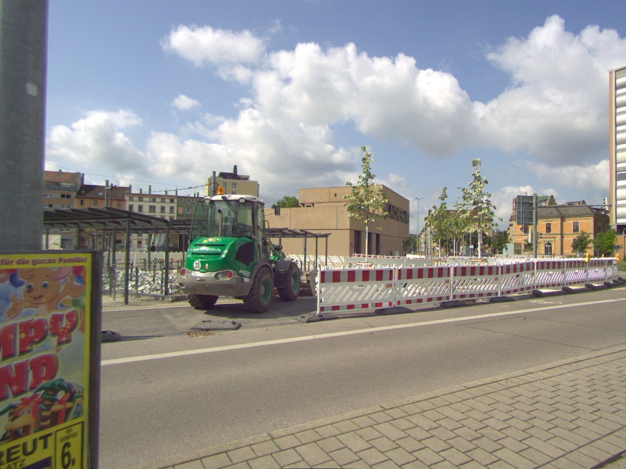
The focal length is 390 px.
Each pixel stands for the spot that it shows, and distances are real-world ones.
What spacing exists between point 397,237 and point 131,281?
3352 centimetres

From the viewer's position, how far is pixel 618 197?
77.2 m

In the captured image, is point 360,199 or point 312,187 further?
point 312,187

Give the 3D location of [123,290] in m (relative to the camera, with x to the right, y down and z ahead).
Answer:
(-5.48, 1.56, 11.20)

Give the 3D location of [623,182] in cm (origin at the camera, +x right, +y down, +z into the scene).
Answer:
(6175, -994, 7625)

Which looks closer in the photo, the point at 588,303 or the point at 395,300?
the point at 395,300

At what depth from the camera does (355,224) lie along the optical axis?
30.3m

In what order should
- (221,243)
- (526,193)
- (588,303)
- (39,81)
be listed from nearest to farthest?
(39,81)
(221,243)
(588,303)
(526,193)

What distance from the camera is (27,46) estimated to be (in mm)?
1456

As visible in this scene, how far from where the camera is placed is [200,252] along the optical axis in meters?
8.40

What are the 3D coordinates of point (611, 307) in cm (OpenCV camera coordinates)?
(725, 171, 929)

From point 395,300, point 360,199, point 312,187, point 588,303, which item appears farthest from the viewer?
point 312,187

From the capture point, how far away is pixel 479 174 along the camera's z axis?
755 inches

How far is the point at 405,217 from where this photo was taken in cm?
4767

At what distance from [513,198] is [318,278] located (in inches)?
1146

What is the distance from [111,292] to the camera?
1169cm

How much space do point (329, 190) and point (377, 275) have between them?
30.7 meters

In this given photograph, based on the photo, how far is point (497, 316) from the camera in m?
8.20

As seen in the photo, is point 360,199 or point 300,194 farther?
point 300,194

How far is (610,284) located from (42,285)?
748 inches

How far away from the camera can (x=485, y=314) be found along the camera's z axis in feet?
28.1

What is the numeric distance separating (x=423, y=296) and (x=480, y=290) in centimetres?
244

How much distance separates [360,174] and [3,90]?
16.2 m
